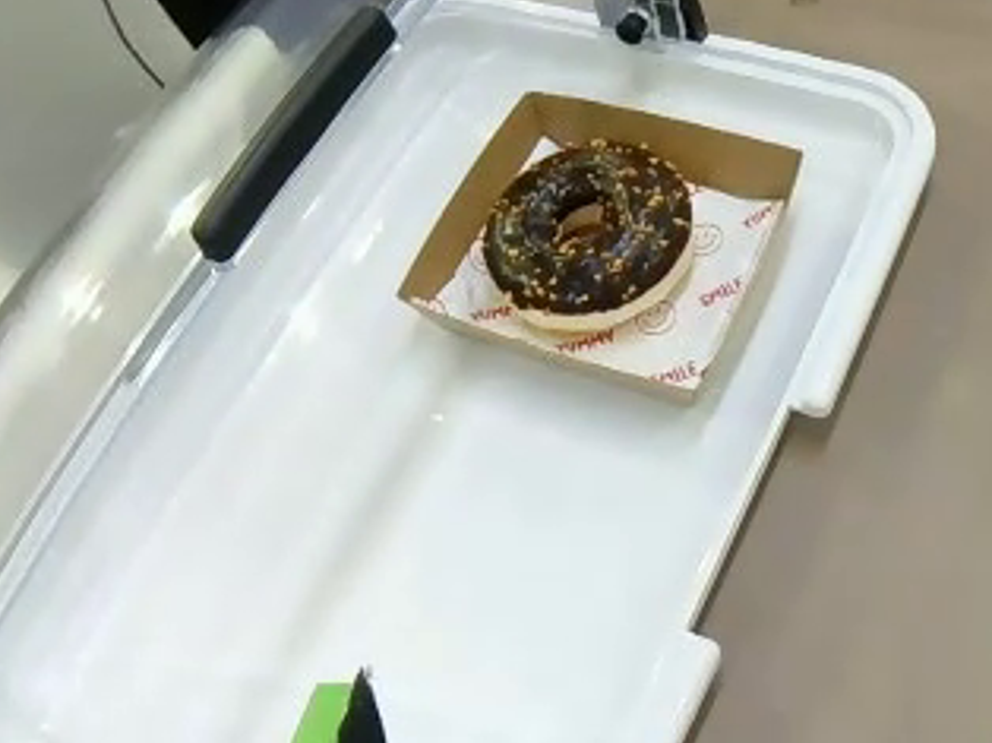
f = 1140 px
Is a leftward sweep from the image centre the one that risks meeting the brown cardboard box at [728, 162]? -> no
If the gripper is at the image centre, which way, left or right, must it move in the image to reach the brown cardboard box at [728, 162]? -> right
